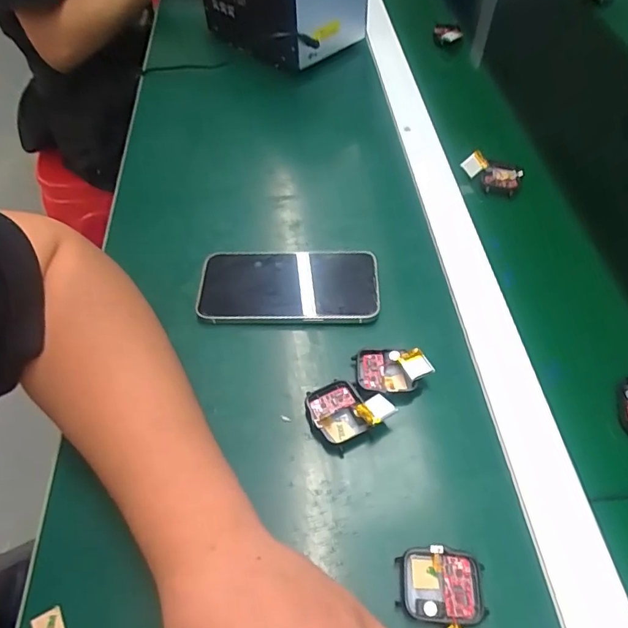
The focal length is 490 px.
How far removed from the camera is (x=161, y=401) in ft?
0.909

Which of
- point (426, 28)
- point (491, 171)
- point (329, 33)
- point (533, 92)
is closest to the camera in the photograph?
point (491, 171)

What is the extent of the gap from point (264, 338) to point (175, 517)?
171 millimetres

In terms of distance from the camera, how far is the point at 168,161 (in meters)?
0.540

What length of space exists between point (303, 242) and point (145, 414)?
9.02 inches

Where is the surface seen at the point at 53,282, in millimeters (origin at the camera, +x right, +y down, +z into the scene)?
(-161, -19, 298)

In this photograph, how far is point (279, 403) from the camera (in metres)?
0.344

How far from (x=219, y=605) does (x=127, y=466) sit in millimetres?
92

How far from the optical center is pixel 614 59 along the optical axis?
112.8cm

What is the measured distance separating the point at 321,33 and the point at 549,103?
0.920 metres

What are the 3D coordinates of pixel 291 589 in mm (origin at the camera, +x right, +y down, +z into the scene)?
(-11, 127, 217)

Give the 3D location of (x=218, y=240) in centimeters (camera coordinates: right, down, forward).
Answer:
(-8.9, -6.7, 45.4)

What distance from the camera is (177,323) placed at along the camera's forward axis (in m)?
0.389

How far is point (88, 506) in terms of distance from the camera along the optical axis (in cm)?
28.6

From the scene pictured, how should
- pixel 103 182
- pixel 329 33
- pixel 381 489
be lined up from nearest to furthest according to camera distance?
1. pixel 381 489
2. pixel 329 33
3. pixel 103 182

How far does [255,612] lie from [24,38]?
3.049 ft

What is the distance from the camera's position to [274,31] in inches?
22.10

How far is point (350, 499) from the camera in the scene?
0.300 meters

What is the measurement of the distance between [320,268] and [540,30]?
1.191 metres

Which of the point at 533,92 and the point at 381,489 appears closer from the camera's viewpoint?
the point at 381,489

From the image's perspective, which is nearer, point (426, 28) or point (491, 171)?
point (491, 171)

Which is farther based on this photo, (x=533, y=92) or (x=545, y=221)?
(x=533, y=92)

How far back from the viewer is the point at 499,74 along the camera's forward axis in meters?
1.374
